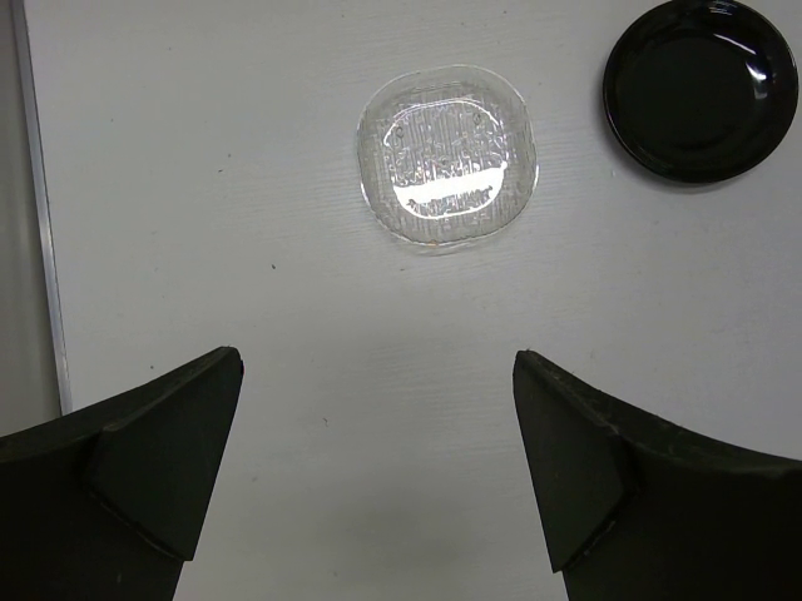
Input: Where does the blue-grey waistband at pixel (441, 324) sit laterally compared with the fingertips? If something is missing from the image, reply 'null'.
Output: null
